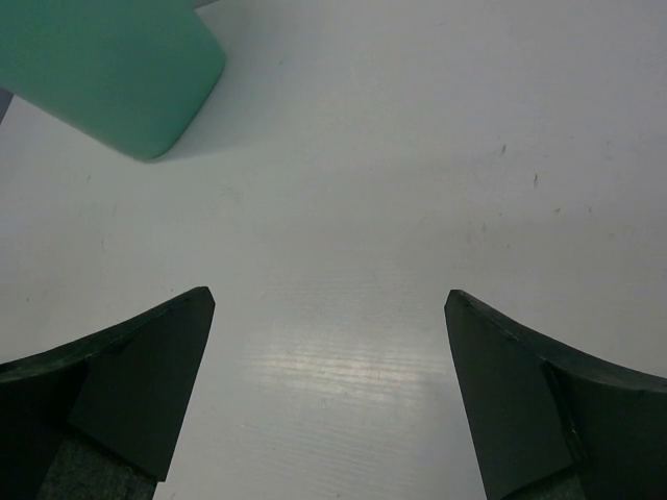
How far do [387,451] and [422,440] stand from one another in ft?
0.09

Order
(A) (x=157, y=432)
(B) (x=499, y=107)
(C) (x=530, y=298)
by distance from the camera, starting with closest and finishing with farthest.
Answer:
(A) (x=157, y=432) < (C) (x=530, y=298) < (B) (x=499, y=107)

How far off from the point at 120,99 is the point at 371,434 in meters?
0.40

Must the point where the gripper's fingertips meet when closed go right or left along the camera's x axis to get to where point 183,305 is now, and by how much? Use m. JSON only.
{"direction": "left", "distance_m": 0.043}

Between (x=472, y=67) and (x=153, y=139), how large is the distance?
0.35 metres

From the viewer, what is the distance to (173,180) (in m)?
0.46

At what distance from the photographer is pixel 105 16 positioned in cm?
36.6

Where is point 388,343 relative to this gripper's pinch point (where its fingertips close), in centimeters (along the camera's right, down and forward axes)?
(3.9, 5.2, 15.2)

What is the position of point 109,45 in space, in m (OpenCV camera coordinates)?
(-0.218, -0.189, 0.379)

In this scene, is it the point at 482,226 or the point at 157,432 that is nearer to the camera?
the point at 157,432

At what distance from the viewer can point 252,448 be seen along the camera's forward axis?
0.31 meters

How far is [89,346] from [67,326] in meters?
0.44

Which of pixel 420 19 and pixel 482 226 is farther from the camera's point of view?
pixel 420 19

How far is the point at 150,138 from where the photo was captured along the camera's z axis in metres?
0.46

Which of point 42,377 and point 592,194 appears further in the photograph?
point 592,194

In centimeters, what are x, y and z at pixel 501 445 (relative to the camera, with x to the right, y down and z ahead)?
(3.8, 4.8, 9.8)

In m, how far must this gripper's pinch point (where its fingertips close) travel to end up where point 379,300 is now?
0.17

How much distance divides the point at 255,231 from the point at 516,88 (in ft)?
0.85

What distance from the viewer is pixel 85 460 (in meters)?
0.08

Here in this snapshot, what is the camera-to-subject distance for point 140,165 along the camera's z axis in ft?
1.64

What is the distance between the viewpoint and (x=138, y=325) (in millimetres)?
105

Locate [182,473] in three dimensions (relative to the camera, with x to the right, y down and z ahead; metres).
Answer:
(-0.130, 0.184, 0.329)

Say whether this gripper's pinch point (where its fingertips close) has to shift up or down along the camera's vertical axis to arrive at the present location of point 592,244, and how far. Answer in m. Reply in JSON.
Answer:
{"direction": "up", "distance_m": 0.021}

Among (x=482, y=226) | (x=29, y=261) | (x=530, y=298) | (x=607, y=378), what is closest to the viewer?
(x=607, y=378)

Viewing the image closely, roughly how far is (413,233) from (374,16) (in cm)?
25.8

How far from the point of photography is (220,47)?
19.37 inches

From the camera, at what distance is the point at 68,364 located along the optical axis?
0.08 m
